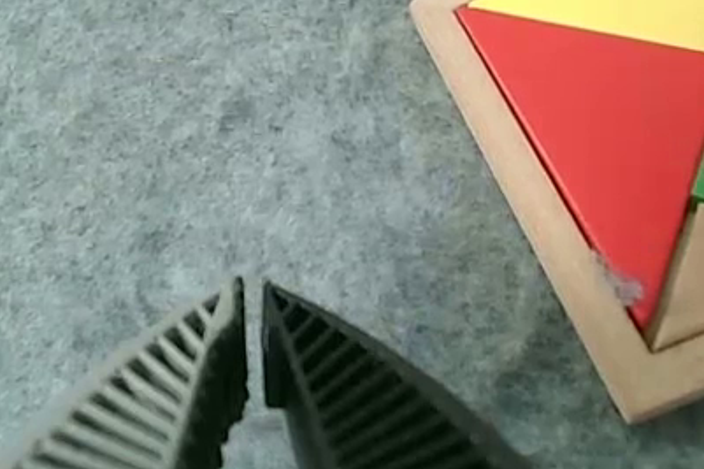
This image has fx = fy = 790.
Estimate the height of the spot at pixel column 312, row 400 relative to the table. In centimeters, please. 7.8 centimetres
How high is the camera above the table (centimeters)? 17.6 centimetres
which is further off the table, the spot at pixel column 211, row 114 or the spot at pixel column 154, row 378 The spot at pixel column 154, row 378
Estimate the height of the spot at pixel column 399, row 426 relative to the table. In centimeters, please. 7.9 centimetres
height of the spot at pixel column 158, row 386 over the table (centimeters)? 8.4 centimetres
